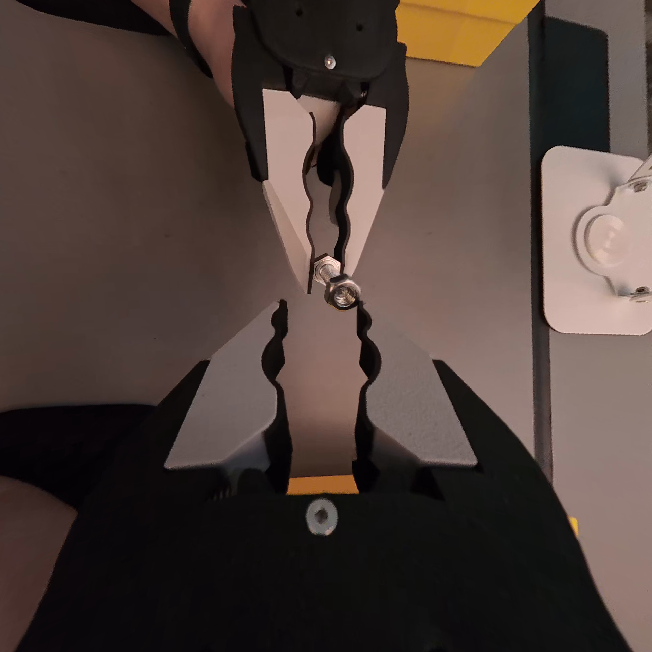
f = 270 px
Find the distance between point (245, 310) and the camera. roughly 10.5 inches
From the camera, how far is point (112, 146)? roughly 9.9 inches
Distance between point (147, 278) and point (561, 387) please roughly 18.2 inches
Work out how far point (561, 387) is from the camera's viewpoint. roughly 12.7 inches
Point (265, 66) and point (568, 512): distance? roughly 19.6 inches
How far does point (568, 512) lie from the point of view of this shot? roughly 12.5 inches
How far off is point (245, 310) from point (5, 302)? roughly 7.7 inches
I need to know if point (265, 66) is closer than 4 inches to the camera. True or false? false
